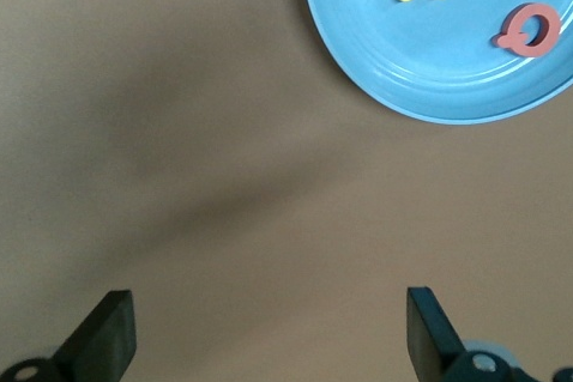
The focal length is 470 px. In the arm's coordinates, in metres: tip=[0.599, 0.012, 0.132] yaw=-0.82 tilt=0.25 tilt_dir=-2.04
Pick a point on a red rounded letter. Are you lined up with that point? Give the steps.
Red rounded letter: at (531, 30)
Spot straight below the gripper: (263, 147)
Error right in the picture ≈ 0.163 m
Error up in the picture ≈ 0.069 m
Picture right, in the arm's axes = (cos(yaw), sin(yaw)) = (cos(-0.82), sin(-0.82)) = (0.682, -0.731)
Picture up, in the arm's axes = (-sin(yaw), cos(yaw)) = (0.731, 0.682)
Move = error right * picture right + error up * picture up = 0.163 * (0.682, -0.731) + 0.069 * (0.731, 0.682) = (0.162, -0.072) m
Goal = tip + move = (0.599, 0.012) + (0.162, -0.072) = (0.761, -0.060) m
Distance to move = sqrt(0.162^2 + (-0.072)^2) = 0.177 m
Lined up (within 0.02 m)? 0.177 >= 0.02, so no
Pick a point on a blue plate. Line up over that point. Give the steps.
Blue plate: at (348, 41)
Spot straight below the gripper: (263, 147)
Error right in the picture ≈ 0.049 m
Error up in the picture ≈ 0.068 m
Picture right, in the arm's axes = (cos(yaw), sin(yaw)) = (cos(-0.82), sin(-0.82)) = (0.682, -0.731)
Picture up, in the arm's axes = (-sin(yaw), cos(yaw)) = (0.731, 0.682)
Move = error right * picture right + error up * picture up = 0.049 * (0.682, -0.731) + 0.068 * (0.731, 0.682) = (0.083, 0.011) m
Goal = tip + move = (0.599, 0.012) + (0.083, 0.011) = (0.682, 0.023) m
Distance to move = sqrt(0.083^2 + 0.011^2) = 0.084 m
Lined up to begin with (within 0.02 m)? 0.084 >= 0.02, so no
